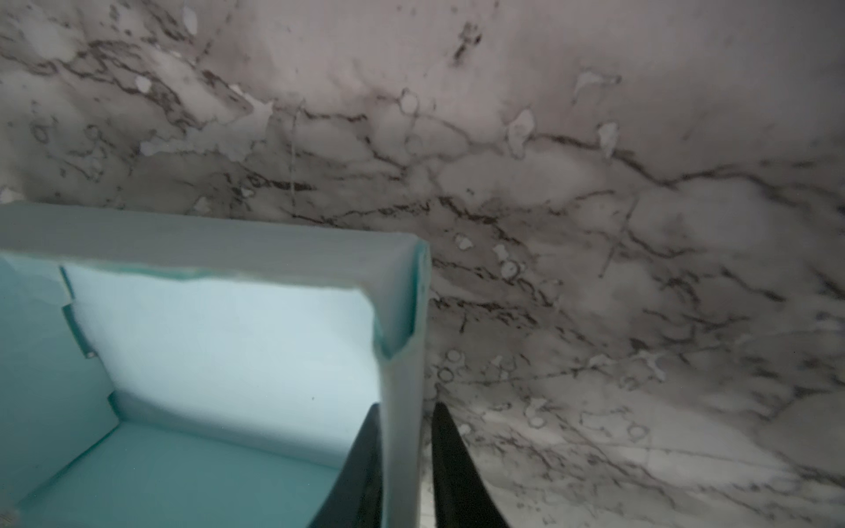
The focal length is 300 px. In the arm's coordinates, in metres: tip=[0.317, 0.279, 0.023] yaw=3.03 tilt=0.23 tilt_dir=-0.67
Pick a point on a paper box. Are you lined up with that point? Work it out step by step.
Paper box: pixel (207, 347)
Where the gripper would land: (412, 397)
Gap right in the image ≈ -0.081 m
Gap up in the image ≈ 0.009 m
Image right, in the arm's axes = (cos(yaw), sin(yaw)) = (cos(3.03), sin(3.03)) = (-0.994, 0.111)
Image up, in the arm's axes = (-sin(yaw), cos(yaw)) = (-0.111, -0.994)
Move = gap right × image right + gap up × image up = -0.081 × (-0.994, 0.111) + 0.009 × (-0.111, -0.994) = (0.080, -0.018) m
Goal = tip + move = (0.317, 0.279) + (0.080, -0.018) = (0.397, 0.261) m
Distance to move = √(0.080² + (-0.018)²) = 0.082 m
Lined up (within 0.02 m)? 0.082 ≥ 0.02, so no
